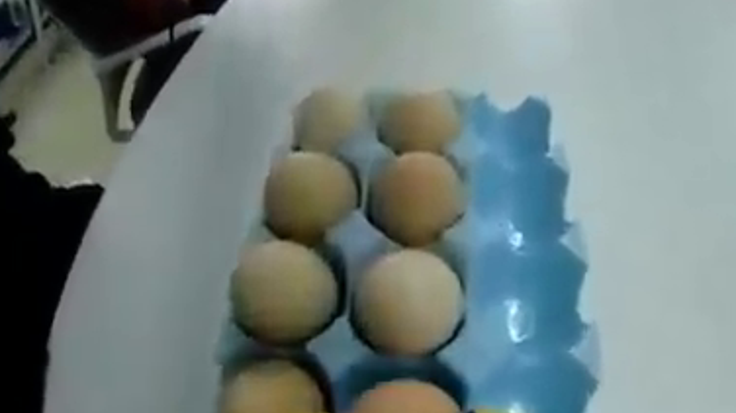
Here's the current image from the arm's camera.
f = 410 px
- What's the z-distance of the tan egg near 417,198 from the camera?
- Around 16 centimeters
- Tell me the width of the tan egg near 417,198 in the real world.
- Around 4 centimeters
